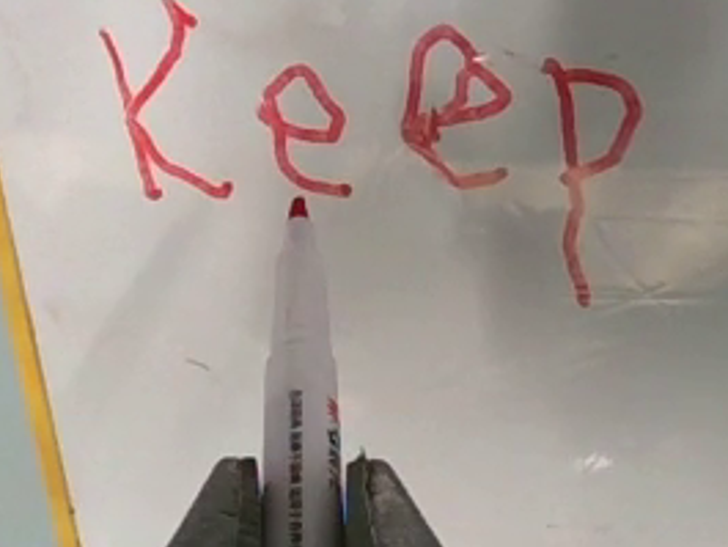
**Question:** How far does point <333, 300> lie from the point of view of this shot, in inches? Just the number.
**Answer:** 9.6

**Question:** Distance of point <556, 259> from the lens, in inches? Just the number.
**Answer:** 9.1

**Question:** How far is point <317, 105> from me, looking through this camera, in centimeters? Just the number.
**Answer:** 22.9

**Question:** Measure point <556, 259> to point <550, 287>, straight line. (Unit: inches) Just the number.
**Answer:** 0.2

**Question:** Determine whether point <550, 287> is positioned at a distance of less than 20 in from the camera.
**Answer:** yes

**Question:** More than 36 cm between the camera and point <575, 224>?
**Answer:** no

